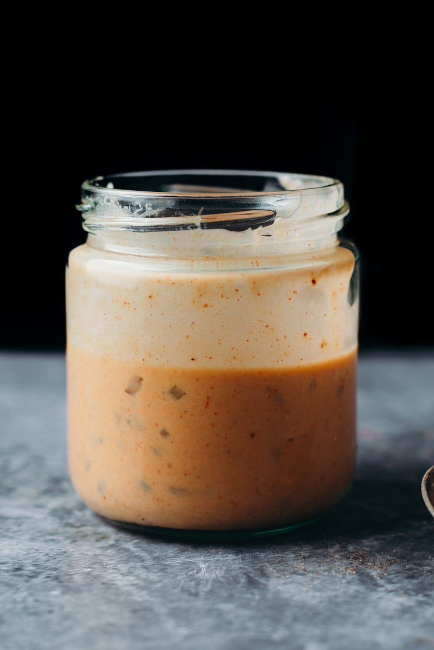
1. Depth estimate for the jar mouth at (211, 200), please. Tell me briefly.
Depth: 30 cm.
2. What is the depth value of the spot at (115, 227)? Tell me briefly.
Roughly 31 cm from the viewpoint.
3. The glass jar nearer to the lens than the jar rim?
yes
4. Now determine: the jar base or the spot at (110, 138), which is farther from the camera? Tell me briefly.
The spot at (110, 138), by depth.
5. How much is the distance from the jar mouth at (211, 200) to the glass jar at (211, 351)? Tell me briefly.
Just about 3 cm.
